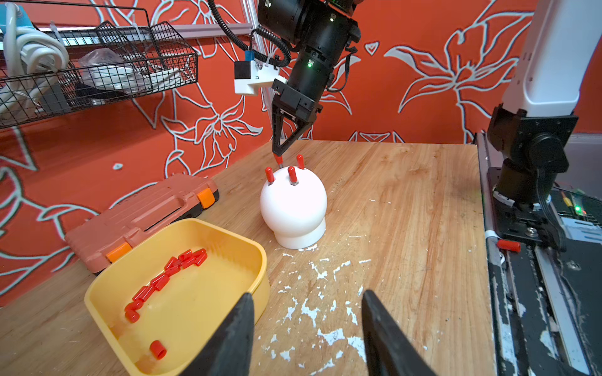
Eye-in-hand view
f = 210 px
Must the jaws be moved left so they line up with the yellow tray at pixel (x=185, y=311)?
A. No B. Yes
B
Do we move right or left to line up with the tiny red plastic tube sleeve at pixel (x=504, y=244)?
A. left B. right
B
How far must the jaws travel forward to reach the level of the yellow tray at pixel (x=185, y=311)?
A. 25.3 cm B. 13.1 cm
B
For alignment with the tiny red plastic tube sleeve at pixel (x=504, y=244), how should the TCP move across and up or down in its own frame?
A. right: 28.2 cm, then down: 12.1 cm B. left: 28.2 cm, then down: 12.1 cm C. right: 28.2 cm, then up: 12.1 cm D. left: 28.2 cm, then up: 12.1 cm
A
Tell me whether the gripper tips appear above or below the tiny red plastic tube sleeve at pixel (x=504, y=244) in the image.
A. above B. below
B
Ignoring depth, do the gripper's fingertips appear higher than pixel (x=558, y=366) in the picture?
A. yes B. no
A
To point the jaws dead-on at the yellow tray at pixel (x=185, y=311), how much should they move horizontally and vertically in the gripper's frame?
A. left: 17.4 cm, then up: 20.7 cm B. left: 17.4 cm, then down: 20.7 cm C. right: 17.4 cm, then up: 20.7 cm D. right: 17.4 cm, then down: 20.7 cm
B
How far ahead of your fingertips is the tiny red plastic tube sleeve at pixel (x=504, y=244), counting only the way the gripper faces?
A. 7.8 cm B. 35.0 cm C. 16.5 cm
C
